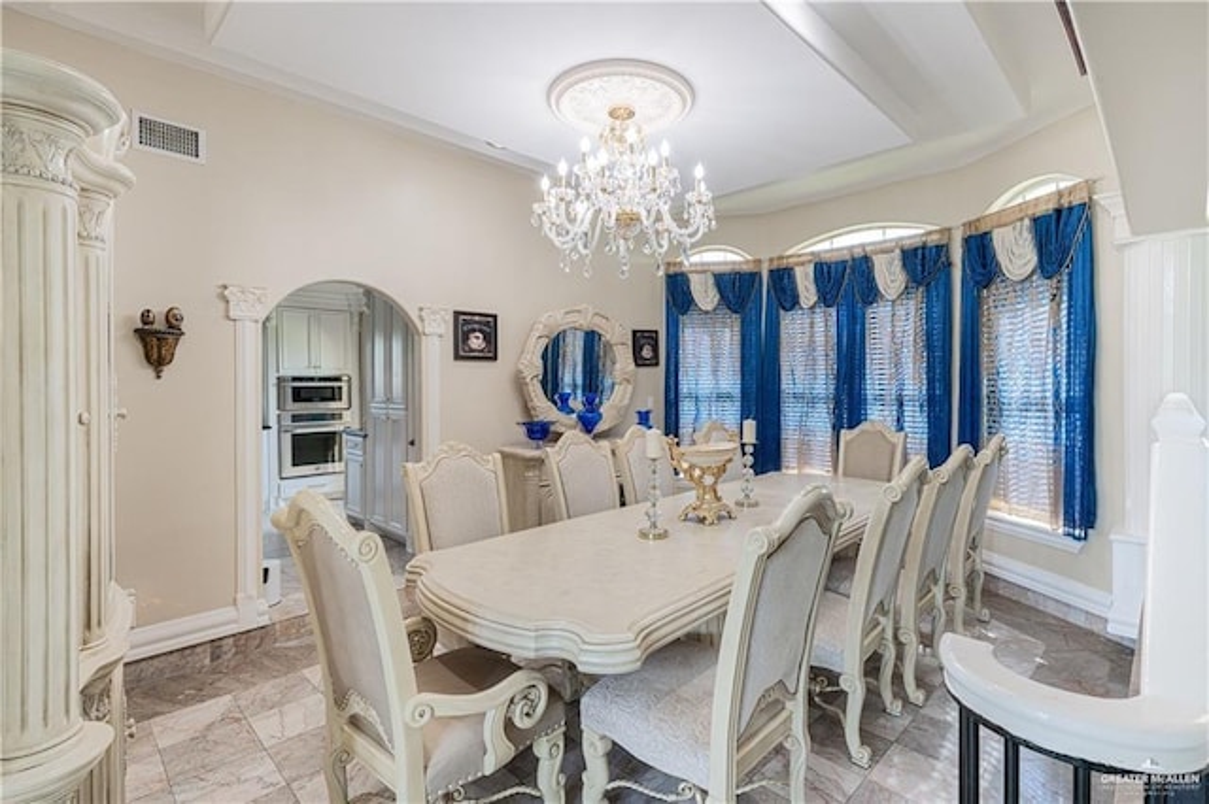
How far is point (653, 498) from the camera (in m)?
2.453
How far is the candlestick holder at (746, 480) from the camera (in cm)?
310.2
